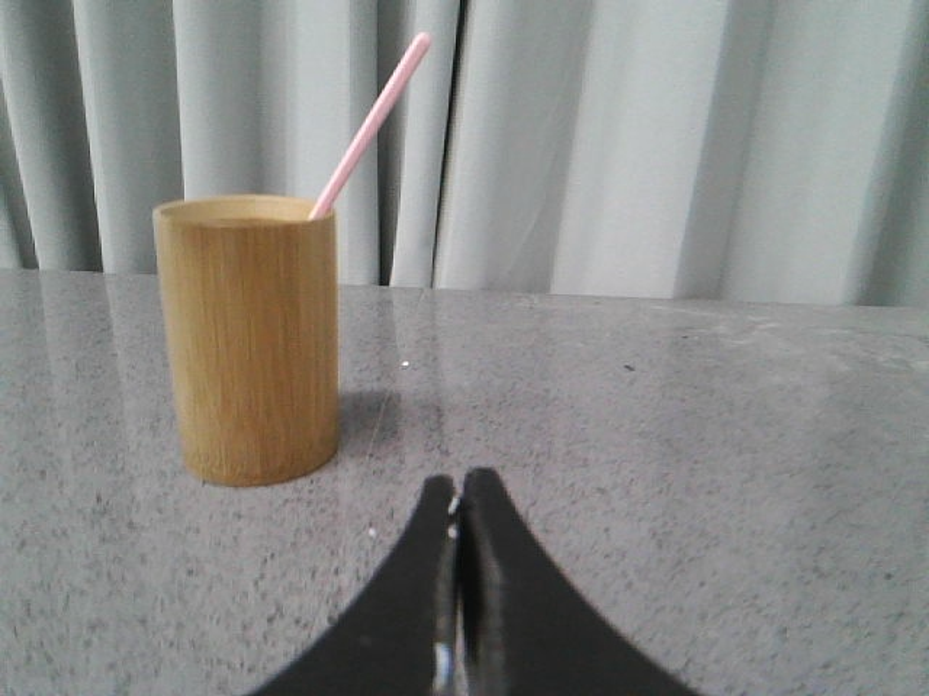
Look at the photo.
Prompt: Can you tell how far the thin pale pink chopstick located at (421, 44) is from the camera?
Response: Its depth is about 0.334 metres.

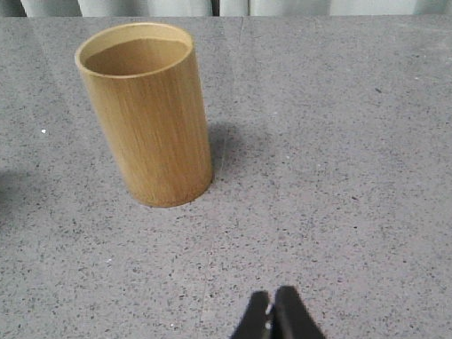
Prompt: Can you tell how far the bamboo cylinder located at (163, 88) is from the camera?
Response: Its depth is about 0.301 metres.

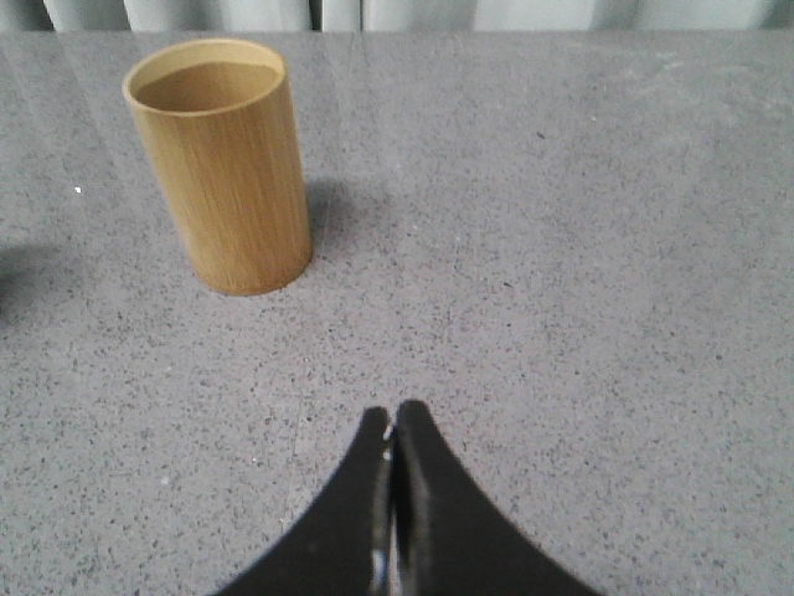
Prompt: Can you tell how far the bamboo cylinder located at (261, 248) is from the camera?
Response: Its depth is about 0.362 metres.

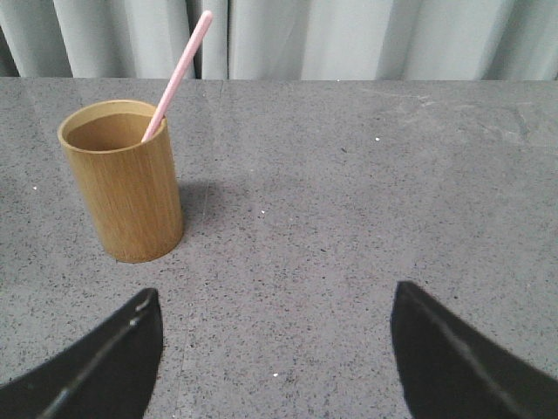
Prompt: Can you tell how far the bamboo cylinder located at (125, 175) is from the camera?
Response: Its depth is about 0.332 metres.

